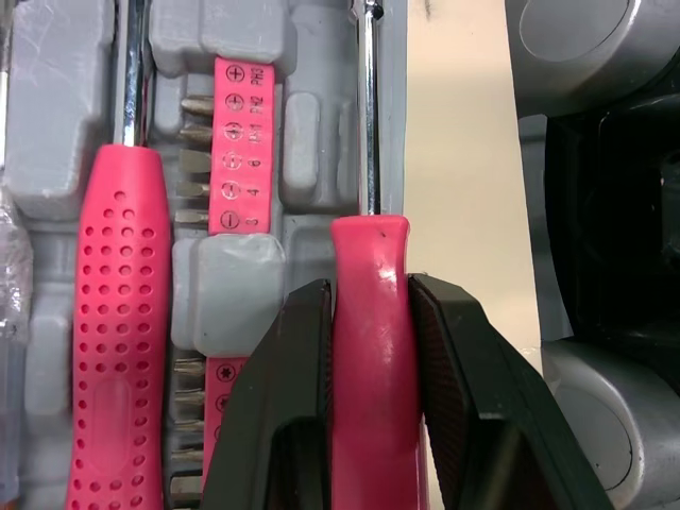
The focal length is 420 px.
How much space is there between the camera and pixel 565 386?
0.771ft

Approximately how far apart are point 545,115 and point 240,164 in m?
0.239

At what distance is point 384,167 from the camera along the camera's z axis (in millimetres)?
113

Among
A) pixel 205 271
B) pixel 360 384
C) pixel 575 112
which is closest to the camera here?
pixel 360 384

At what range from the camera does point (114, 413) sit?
0.100 meters

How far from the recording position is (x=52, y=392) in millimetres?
104

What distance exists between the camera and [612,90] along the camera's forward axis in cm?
23.6

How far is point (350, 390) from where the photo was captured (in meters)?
0.083

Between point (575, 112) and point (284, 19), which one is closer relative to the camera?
point (284, 19)

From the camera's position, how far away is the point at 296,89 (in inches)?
4.60

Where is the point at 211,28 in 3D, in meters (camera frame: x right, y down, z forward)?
(-0.033, -0.060, 0.108)

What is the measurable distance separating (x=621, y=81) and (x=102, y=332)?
0.276 m

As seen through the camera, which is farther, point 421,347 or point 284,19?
point 284,19

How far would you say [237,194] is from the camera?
0.108 m

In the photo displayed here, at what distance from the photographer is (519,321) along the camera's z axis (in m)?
0.143

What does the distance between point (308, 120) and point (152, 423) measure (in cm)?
8.8

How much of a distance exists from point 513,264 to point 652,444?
14.8 centimetres

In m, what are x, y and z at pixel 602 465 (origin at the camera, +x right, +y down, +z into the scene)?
(0.137, 0.109, 0.216)

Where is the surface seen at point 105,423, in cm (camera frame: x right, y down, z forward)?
(-5.6, 4.0, 10.0)

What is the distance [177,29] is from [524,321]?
0.138 metres

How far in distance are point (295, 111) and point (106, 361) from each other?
79 mm

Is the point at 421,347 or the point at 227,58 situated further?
the point at 227,58

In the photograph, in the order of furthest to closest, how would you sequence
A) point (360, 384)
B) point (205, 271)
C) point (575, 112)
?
point (575, 112), point (205, 271), point (360, 384)
